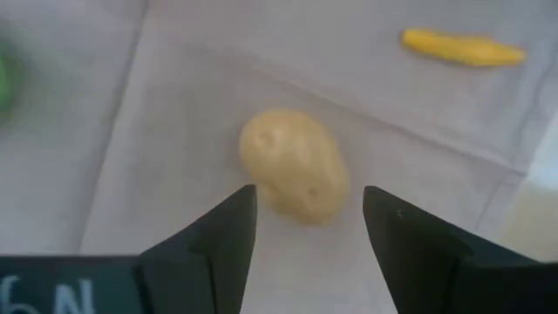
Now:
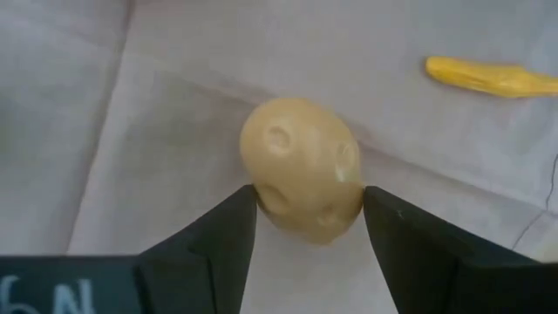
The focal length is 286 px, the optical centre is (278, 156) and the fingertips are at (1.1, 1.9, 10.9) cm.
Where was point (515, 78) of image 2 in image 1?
[481, 48]
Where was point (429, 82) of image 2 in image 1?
[406, 53]
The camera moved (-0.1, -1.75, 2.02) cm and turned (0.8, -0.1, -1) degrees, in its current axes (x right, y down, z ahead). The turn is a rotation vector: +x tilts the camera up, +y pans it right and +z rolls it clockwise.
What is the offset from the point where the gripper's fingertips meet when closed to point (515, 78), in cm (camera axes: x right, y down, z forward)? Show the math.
Match in image 1: (481, 48)
Lens distortion: small
With the camera's turn undone = (481, 48) rotated by (-0.8, 0.1, 1) degrees = (483, 56)
Disparity in x = 483 − 515 = -32 px
Pixels from centre = 483 − 278 = 205 px
Depth = (focal length × move right − pixels from centre × move ahead) ÷ disparity = (286 × (-0.1) − 205 × 2.02) ÷ (-32) = (-28.6 − 414.1) ÷ (-32) = -442.7 ÷ (-32) = 13.8 cm
Right of the camera ≈ 11.6 cm
Down from the camera ≈ -3.8 cm
From the fingertips = (right, down, depth) − fingertips = (11.6, -3.8, 13.8) − (1.1, 1.9, 10.9) = (10.5, -5.7, 2.9) cm
If I closed now, would that point be between the fingertips? no
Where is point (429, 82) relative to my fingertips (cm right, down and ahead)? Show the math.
Match in image 1: (406, 53)
Lens distortion: small
With the camera's turn undone = (406, 53) rotated by (-0.8, 0.1, 1) degrees = (408, 60)
Disparity in y = 60 − 82 = -22 px
Pixels from centre = 60 − 156 = -96 px
Depth = (focal length × move down − pixels from centre × move ahead) ÷ disparity = (286 × (-1.75) − (-96) × 2.02) ÷ (-22) = (-500.5 − (-193.92)) ÷ (-22) = -306.58 ÷ (-22) = 13.9 cm
Right of the camera = (x − centre x) × depth ÷ focal length = (429 − 278) × 13.9 ÷ 286 = 7.3 cm
Down from the camera = (y − centre y) × depth ÷ focal length = (82 − 156) × 13.9 ÷ 286 = -3.6 cm
From the fingertips = (right, down, depth) − fingertips = (7.3, -3.6, 13.9) − (1.1, 1.9, 10.9) = (6.2, -5.5, 3.0) cm
If I closed now, would that point be between the fingertips? no
